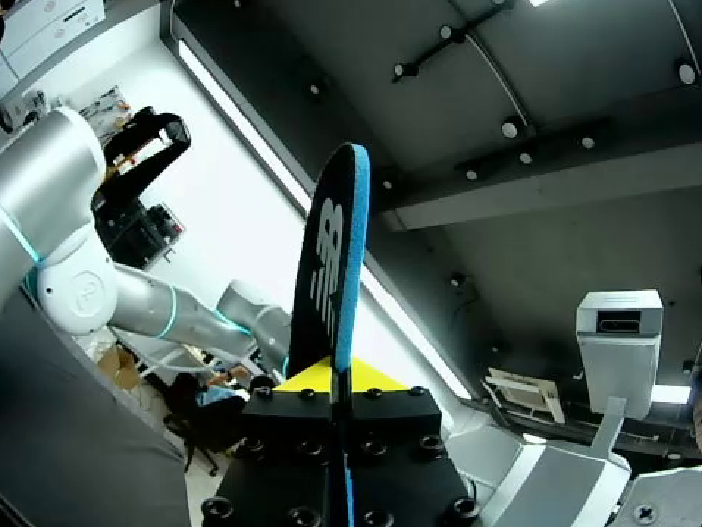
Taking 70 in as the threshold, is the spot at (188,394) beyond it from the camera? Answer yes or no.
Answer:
Yes.
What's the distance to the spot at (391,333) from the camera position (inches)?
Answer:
About 152.8 in.
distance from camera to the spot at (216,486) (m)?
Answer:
About 1.856 m.
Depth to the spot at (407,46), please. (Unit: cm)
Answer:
About 195.5 cm.
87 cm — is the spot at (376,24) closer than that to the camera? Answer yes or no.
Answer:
No.
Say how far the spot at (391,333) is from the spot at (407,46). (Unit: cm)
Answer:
About 322.1 cm.
